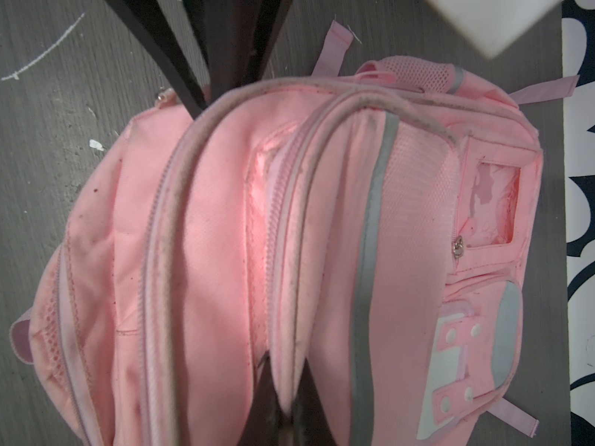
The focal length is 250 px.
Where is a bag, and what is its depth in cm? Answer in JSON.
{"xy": [298, 237], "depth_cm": 7.3}
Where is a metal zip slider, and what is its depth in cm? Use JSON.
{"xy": [461, 249], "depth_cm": 20.0}
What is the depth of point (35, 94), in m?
0.20
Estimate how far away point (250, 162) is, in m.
0.08
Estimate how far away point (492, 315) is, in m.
0.23
